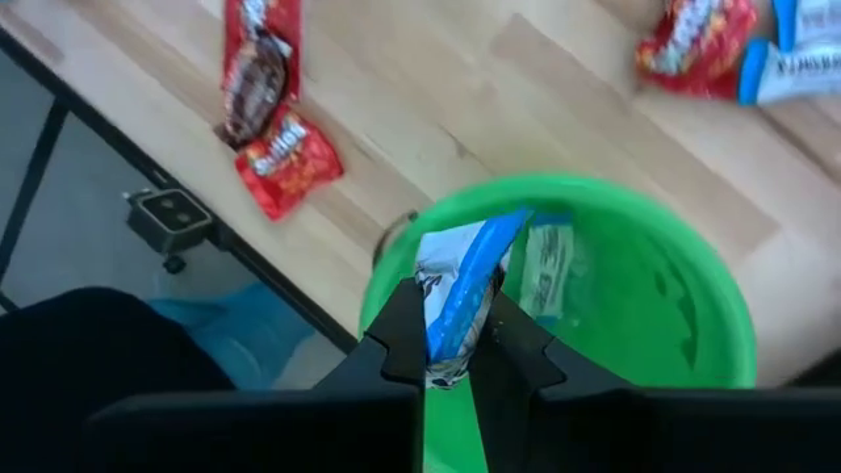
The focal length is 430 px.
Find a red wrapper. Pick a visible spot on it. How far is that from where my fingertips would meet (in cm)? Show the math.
Where the fingertips would meet: at (460, 306), depth: about 10.9 cm
Red wrapper: at (287, 162), depth: about 33.1 cm
Ahead = object depth - fingertip depth = 33.1 - 10.9 = 22.2 cm
Right of the fingertips: about -11.2 cm
Down from the fingertips: about -7.4 cm
Total distance = sqrt(ahead^2 + right^2 + down^2) = sqrt(22.2^2 + (-11.2)^2 + (-7.4)^2) = 25.9 cm
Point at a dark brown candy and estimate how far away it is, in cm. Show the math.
Pixel: (255, 80)
Opposite edges: (236, 148), (269, 34)
Span in the image = sqrt((269 - 236)^2 + (148 - 34)^2) = 119 px
Actual span: about 8.9 cm
Depth = focal length * actual span / span in the image = 430 * 8.9 / 119 = 32.2 cm
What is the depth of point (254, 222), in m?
0.369
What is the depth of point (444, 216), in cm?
17.8
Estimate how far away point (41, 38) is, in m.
0.383
